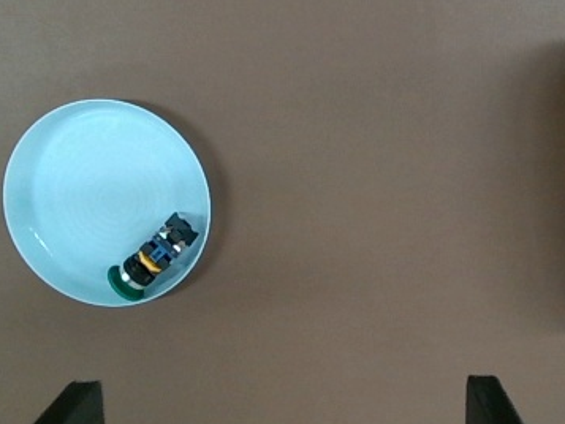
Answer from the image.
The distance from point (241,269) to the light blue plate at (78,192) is 16.1 cm.
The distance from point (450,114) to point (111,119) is 29.1 cm.
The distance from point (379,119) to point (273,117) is 9.1 cm.
